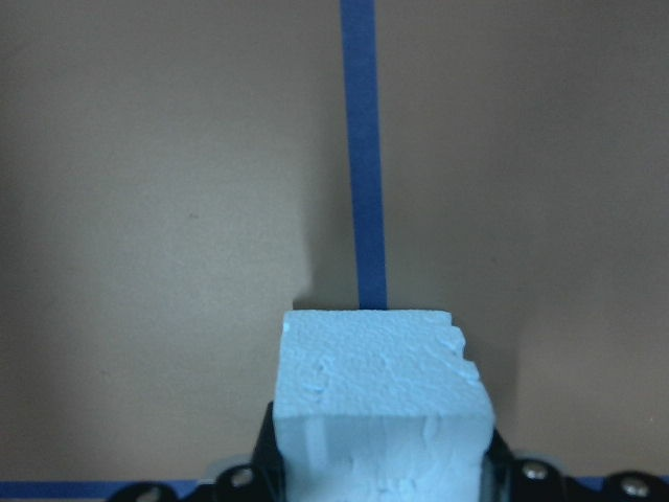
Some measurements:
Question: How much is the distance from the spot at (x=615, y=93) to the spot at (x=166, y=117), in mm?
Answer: 139

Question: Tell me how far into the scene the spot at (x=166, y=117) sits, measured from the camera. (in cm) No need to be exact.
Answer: 16

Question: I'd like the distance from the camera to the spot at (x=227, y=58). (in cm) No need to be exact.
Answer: 15

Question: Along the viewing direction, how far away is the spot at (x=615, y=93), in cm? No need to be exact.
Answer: 14

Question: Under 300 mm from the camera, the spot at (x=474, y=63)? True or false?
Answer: true

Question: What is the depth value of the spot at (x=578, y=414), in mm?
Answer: 182

